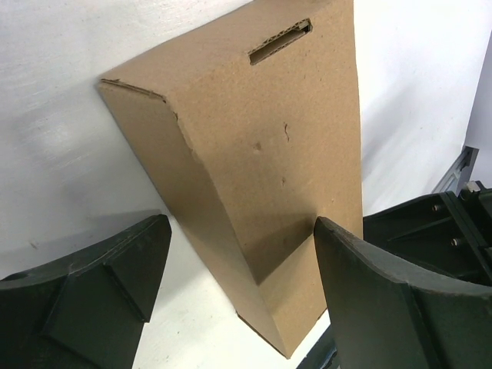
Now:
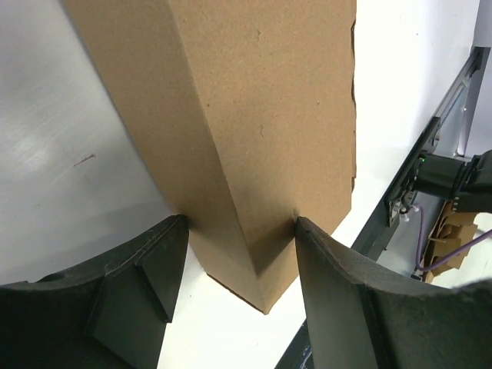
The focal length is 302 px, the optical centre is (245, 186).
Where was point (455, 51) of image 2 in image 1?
[450, 146]
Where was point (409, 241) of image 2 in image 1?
hidden
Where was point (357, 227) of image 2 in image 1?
hidden
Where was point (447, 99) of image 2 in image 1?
[441, 186]
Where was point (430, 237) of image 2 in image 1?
hidden
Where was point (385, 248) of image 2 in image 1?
hidden
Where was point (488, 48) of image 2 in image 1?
[476, 150]
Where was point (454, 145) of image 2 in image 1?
hidden
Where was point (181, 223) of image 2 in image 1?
on the gripper
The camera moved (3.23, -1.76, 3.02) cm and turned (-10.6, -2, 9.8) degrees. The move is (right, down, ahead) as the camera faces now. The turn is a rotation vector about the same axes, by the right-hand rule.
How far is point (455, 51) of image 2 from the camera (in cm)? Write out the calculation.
In image 1: (450, 146)
Lens distortion: too large to triangulate
Depth ≈ 45.9 cm
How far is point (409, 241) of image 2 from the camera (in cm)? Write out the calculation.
In image 1: hidden, so can't triangulate
Depth ≈ 63.2 cm
